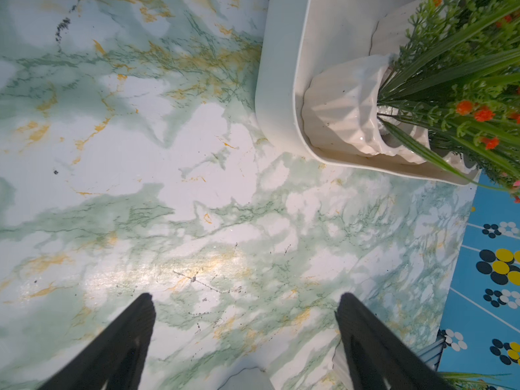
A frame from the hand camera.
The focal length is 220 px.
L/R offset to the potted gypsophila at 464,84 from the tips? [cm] right: 16.0
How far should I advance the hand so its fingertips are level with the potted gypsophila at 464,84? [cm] 10.8
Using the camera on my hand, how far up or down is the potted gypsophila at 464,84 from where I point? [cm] up: 7.3
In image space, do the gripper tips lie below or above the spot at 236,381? above
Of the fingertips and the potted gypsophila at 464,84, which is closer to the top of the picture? the potted gypsophila at 464,84
